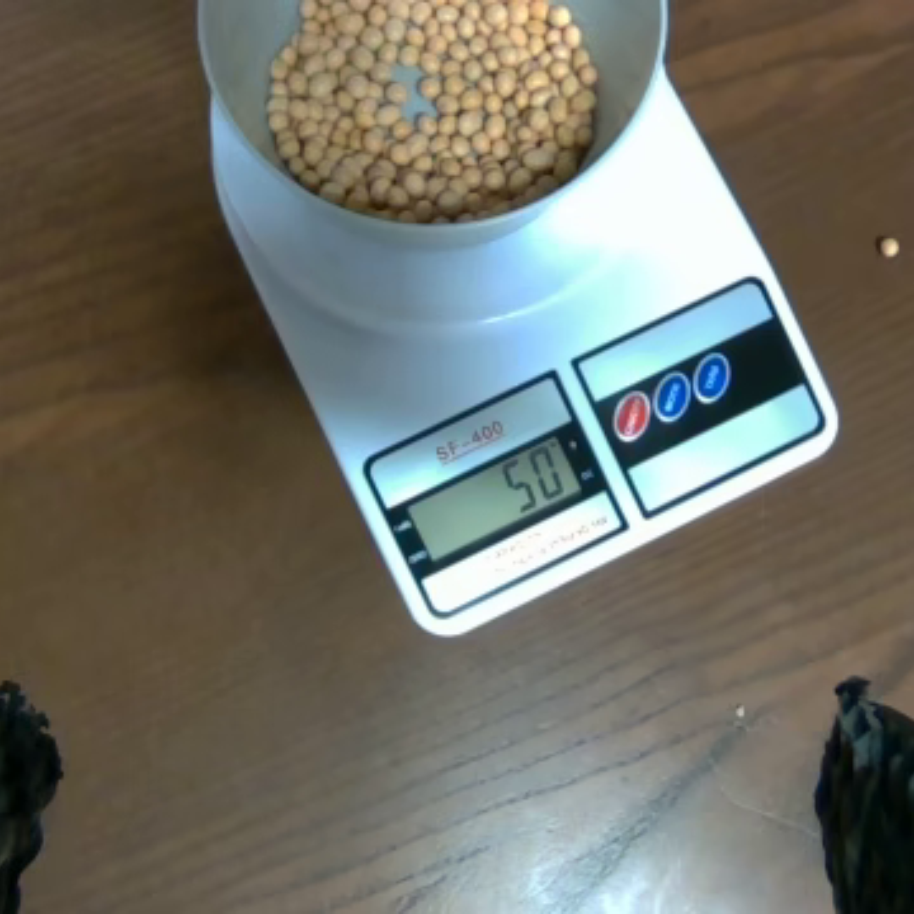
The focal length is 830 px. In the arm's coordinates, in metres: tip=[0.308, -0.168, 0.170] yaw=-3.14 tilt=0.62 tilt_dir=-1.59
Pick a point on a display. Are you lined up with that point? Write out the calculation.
Display: pixel (501, 496)
Going straight down, the gripper lands at: (433, 648)
Error right in the image ≈ 0.021 m
Error up in the image ≈ 0.048 m
Image right, in the arm's axes = (cos(yaw), sin(yaw)) = (cos(-3.14), sin(-3.14)) = (-1.000, -0.002)
Image up, in the arm's axes = (-sin(yaw), cos(yaw)) = (0.002, -1.000)
Move = error right × image right + error up × image up = 0.021 × (-1.000, -0.002) + 0.048 × (0.002, -1.000) = (-0.021, -0.048) m
New position = tip + move = (0.308, -0.168) + (-0.021, -0.048) = (0.287, -0.216) m
Distance to move = √((-0.021)² + (-0.048)²) = 0.052 m
Lined up (within 0.02 m)? 0.052 ≥ 0.02, so no
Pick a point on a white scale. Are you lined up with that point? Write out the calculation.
White scale: pixel (564, 382)
Going straight down, the gripper lands at: (433, 648)
Error right in the image ≈ 0.040 m
Error up in the image ≈ 0.083 m
Image right, in the arm's axes = (cos(yaw), sin(yaw)) = (cos(-3.14), sin(-3.14)) = (-1.000, -0.002)
Image up, in the arm's axes = (-sin(yaw), cos(yaw)) = (0.002, -1.000)
Move = error right × image right + error up × image up = 0.040 × (-1.000, -0.002) + 0.083 × (0.002, -1.000) = (-0.040, -0.083) m
New position = tip + move = (0.308, -0.168) + (-0.040, -0.083) = (0.268, -0.251) m
Distance to move = √((-0.040)² + (-0.083)²) = 0.092 m
Lined up (within 0.02 m)? 0.092 ≥ 0.02, so no
